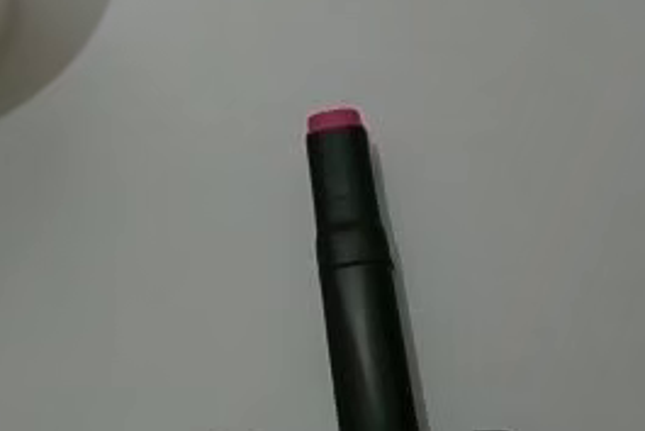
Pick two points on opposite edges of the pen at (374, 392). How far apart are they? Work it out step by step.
True span ≈ 1.8 cm
Edges: (333, 399), (420, 386)
Apparent span = √((420 − 333)² + (399 − 386)²) = 88 px
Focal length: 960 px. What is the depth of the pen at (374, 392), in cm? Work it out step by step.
Distance from the camera = focal length × true span / apparent span = 960 × 1.8 / 88 = 19.6 cm
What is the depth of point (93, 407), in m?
0.211
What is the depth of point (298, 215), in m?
0.223
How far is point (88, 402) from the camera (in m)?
0.211
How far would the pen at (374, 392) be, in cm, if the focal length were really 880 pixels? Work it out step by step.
Distance from the camera = focal length × true span / apparent span = 880 × 1.8 / 88 = 18.0 cm
